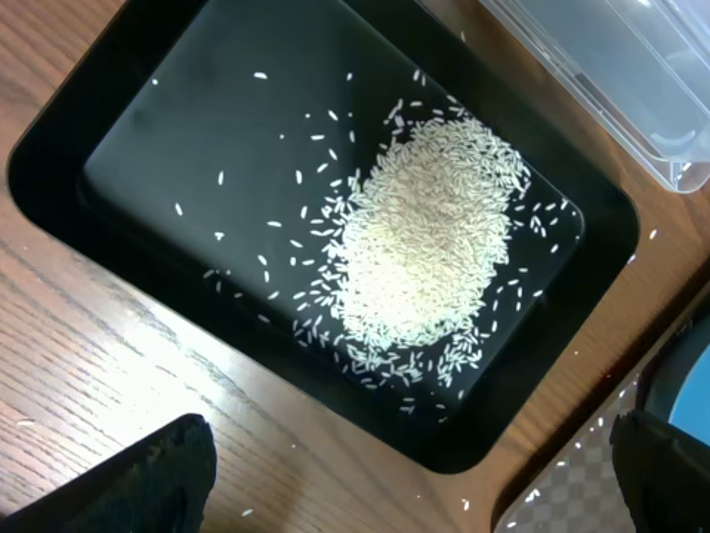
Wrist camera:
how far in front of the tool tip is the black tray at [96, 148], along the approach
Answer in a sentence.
The black tray lies ahead of the gripper tips, along the gripper axis, by 0.17 meters.
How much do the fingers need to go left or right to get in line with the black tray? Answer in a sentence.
The off-center distance of the black tray from the gripper centerline is 0.16 meters to the left.
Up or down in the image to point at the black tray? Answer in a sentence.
Per the wrist feed, pointing the jaws at the black tray needs a move up.
